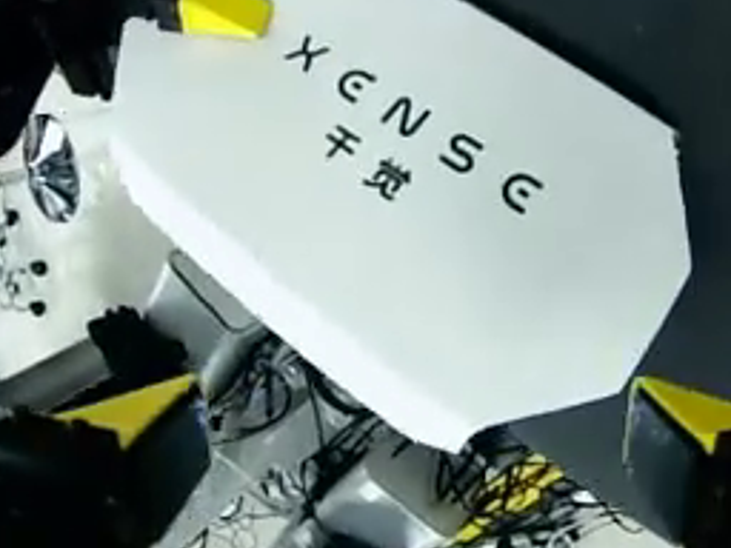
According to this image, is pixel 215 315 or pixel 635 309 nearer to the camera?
pixel 635 309

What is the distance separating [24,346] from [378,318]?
272.7cm

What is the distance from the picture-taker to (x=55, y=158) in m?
1.81

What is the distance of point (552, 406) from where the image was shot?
0.21m

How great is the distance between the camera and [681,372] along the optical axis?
0.946 feet

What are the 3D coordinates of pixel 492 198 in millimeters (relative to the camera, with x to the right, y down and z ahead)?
(49, -29, 228)

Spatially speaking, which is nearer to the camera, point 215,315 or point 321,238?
point 321,238

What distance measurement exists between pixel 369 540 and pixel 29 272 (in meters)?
1.74

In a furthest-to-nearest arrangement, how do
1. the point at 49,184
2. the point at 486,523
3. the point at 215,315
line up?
the point at 49,184 > the point at 486,523 > the point at 215,315

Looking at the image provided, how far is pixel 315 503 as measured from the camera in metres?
1.22

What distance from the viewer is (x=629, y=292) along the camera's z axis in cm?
22.0

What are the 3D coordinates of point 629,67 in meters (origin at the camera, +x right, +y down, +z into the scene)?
(0.123, -0.093, 0.247)

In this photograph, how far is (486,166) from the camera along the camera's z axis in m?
0.23

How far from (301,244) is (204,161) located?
5.5 centimetres

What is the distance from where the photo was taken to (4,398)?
1472 millimetres

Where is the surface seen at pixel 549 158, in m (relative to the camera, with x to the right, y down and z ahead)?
(0.075, -0.046, 0.234)

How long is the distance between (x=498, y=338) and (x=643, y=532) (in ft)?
4.36

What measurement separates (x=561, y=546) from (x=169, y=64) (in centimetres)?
141.3

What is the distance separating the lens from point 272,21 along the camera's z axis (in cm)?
25.5

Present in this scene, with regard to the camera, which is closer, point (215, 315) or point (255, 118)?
point (255, 118)

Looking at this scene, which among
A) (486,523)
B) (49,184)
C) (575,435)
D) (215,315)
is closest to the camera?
(575,435)

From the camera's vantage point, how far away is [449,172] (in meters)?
0.23

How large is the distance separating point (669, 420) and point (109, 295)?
6.615ft
